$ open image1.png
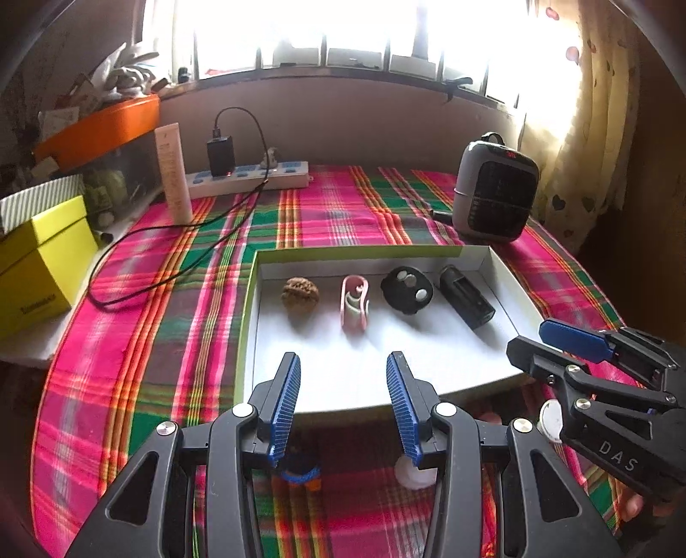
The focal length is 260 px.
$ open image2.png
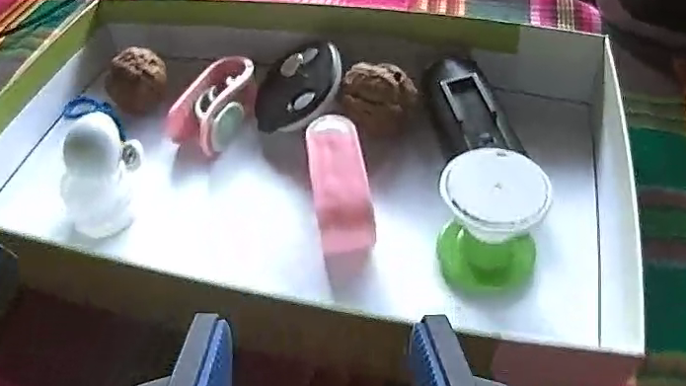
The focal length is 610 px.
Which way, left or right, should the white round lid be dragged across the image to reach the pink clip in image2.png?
left
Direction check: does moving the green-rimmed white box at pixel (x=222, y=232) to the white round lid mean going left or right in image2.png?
right
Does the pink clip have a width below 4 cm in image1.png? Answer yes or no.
Yes
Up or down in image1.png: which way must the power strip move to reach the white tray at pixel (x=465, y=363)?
down
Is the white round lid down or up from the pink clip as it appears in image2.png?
down
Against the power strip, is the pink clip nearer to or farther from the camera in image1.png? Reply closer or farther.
closer
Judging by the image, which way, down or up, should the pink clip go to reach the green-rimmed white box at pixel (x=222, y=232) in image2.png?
down
